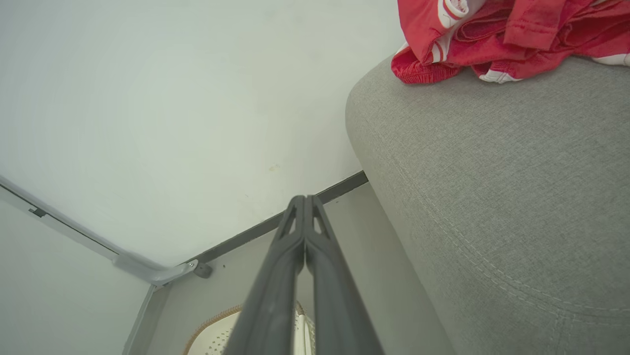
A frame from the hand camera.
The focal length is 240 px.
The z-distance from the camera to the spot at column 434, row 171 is 0.247 m.
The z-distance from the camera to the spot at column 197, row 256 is 0.900 m.
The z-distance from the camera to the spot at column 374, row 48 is 0.524 m.
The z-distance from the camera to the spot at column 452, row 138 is 0.248 m.
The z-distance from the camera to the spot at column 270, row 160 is 0.680 m.
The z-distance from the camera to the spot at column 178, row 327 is 0.773 m.
